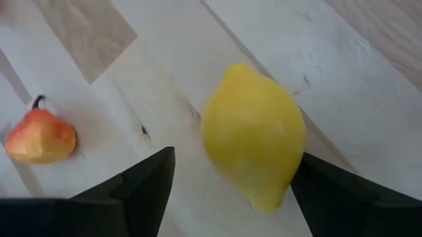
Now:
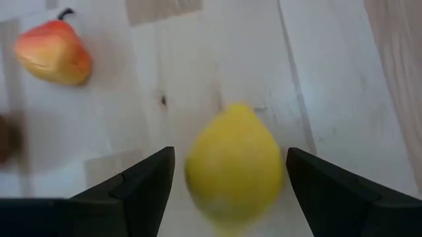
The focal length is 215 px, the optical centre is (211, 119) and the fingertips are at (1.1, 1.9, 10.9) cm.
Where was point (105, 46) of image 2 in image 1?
[79, 110]
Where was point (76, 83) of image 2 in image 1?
[70, 154]
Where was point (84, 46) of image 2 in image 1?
[62, 120]
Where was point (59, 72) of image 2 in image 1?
[47, 150]
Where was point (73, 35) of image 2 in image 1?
[49, 115]
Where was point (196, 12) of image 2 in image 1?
[134, 42]
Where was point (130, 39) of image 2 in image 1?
[94, 94]
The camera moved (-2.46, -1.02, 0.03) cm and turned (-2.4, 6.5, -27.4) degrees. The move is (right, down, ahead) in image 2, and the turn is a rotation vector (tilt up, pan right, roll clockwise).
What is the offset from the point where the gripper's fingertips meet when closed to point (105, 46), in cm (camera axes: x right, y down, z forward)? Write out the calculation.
Same point in image 1: (79, 110)
Lens distortion: small
Without the rotation = (79, 110) rotated by (2.4, -6.5, 27.4) degrees = (66, 29)
Shift in x = 66 − 105 = -39 px
Pixels from centre = 66 − 211 = -145 px
Depth = (focal length × move right − pixels from centre × move ahead) ÷ shift = (215 × (-2.46) − (-145) × 0.03) ÷ (-39) = (-528.9 − (-4.35)) ÷ (-39) = -524.55 ÷ (-39) = 13.4 cm
Right of the camera = (x − centre x) × depth ÷ focal length = (105 − 211) × 13.4 ÷ 215 = -6.6 cm
Down from the camera = (y − centre y) × depth ÷ focal length = (46 − 119) × 13.4 ÷ 215 = -4.5 cm
From the fingertips = (right, down, depth) − fingertips = (-6.6, -4.5, 13.4) − (1.1, 1.9, 10.9) = (-7.7, -6.4, 2.5) cm
Is that point where the fingertips would close? no
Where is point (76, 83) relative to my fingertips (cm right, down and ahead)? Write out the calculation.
Same point in image 1: (70, 154)
Lens distortion: small
Without the rotation = (70, 154) rotated by (2.4, -6.5, 27.4) degrees = (35, 67)
Shift in x = 35 − 76 = -41 px
Pixels from centre = 35 − 211 = -176 px
Depth = (focal length × move right − pixels from centre × move ahead) ÷ shift = (215 × (-2.46) − (-176) × 0.03) ÷ (-41) = (-528.9 − (-5.28)) ÷ (-41) = -523.62 ÷ (-41) = 12.8 cm
Right of the camera = (x − centre x) × depth ÷ focal length = (76 − 211) × 12.8 ÷ 215 = -8.0 cm
Down from the camera = (y − centre y) × depth ÷ focal length = (83 − 119) × 12.8 ÷ 215 = -2.1 cm
From the fingertips = (right, down, depth) − fingertips = (-8.0, -2.1, 12.8) − (1.1, 1.9, 10.9) = (-9.1, -4.0, 1.9) cm
Is that point where the fingertips would close? no
